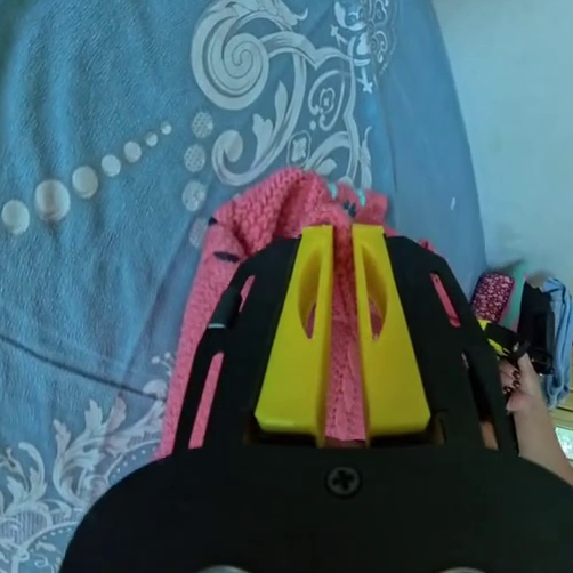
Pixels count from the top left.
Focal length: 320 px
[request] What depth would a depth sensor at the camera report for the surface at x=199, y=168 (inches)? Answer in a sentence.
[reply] Along the camera's viewing axis, the surface at x=199, y=168 is 9.3 in out.
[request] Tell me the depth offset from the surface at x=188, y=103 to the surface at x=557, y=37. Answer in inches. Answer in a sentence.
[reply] Compared with the surface at x=188, y=103, the surface at x=557, y=37 is farther from the lens by 3.9 in.
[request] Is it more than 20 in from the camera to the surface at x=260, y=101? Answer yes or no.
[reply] No.
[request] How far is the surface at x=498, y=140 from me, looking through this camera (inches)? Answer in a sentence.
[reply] Looking through the camera, the surface at x=498, y=140 is about 24.5 in away.
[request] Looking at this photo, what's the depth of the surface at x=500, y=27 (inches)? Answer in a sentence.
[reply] The estimated depth of the surface at x=500, y=27 from the camera is 14.3 in.
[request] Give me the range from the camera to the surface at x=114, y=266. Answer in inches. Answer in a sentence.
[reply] By my estimate, the surface at x=114, y=266 is 8.4 in from the camera.
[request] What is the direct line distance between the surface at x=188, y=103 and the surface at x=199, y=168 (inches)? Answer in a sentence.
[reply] The real-world distance between the surface at x=188, y=103 and the surface at x=199, y=168 is approximately 2.0 in.
